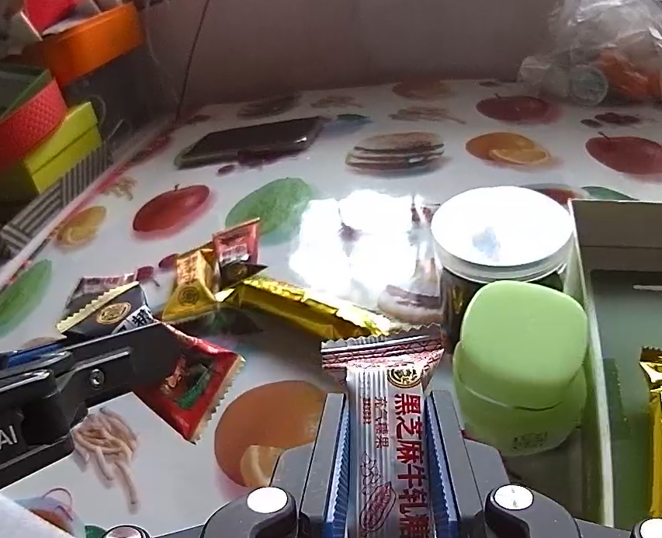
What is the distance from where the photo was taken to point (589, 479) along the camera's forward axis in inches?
5.95

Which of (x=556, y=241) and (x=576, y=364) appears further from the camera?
(x=556, y=241)

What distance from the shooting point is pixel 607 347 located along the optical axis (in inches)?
8.42

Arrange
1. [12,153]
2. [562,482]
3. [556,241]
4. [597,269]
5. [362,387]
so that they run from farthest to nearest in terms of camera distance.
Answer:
[12,153] → [597,269] → [556,241] → [562,482] → [362,387]

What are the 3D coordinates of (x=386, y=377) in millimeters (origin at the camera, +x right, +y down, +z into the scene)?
(14, 27, 118)

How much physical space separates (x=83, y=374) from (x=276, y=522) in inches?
2.93

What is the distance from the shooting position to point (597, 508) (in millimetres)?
133

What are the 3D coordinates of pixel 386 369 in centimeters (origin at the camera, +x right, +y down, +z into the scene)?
(1.4, 2.6, 12.1)

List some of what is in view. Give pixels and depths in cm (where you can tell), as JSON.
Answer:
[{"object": "pink-and-white candy", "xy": [386, 453], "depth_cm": 10.4}, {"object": "table", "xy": [544, 181]}]

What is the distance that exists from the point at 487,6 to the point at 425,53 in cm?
11.1

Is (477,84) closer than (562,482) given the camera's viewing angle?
No

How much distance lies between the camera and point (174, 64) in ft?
2.300

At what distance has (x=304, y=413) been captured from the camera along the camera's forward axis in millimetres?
234

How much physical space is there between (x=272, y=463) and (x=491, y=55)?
0.581 meters

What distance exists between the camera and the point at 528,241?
0.682 feet

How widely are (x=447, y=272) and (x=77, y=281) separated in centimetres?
32.7

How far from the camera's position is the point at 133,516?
204 millimetres

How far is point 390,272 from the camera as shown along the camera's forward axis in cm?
30.6
